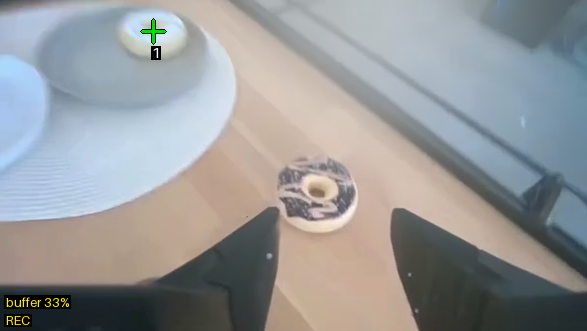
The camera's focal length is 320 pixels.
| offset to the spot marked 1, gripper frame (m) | 0.213 to the left, 0.085 up, 0.348 forward |
